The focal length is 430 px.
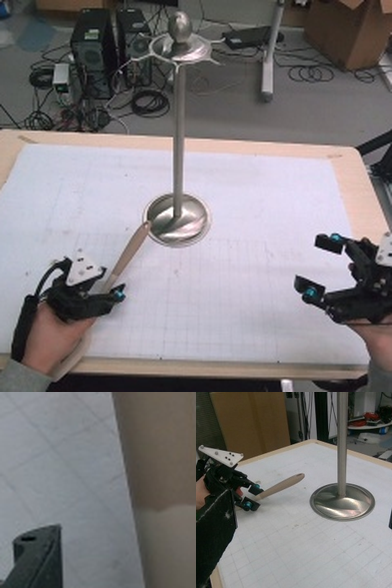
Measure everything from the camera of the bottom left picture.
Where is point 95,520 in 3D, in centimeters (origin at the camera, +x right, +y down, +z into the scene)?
(-0.1, 0.9, 12.9)

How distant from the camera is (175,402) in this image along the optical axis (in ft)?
0.23

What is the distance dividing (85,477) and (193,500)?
68 mm

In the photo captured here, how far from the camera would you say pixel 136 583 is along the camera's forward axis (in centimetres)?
11.5

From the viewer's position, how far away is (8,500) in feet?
0.45

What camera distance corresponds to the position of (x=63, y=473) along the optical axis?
0.461ft

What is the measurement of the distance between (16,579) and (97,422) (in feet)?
0.30

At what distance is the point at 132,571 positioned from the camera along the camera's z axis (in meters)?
0.12

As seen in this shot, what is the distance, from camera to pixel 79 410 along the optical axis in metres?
0.16

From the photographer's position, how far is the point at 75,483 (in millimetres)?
138

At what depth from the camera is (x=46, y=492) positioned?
0.14 meters

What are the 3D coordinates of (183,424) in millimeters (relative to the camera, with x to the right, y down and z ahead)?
(14, -11, 72)

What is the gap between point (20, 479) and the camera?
0.14 m

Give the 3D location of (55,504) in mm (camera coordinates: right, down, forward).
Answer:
(-13, 5, 133)
